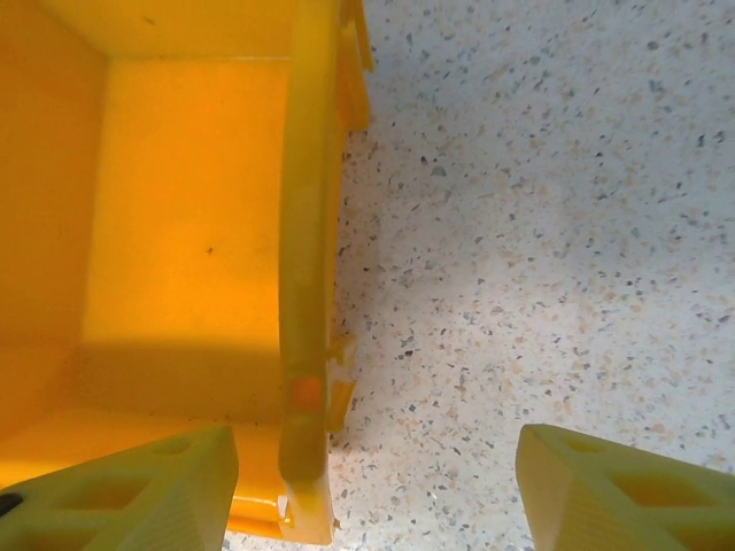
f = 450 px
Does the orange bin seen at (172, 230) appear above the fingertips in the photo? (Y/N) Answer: Y.
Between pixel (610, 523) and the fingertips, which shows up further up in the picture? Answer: The fingertips.
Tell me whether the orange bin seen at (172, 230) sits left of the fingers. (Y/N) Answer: Y.
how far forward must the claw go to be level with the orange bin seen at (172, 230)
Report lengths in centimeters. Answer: About 9.9 centimeters.
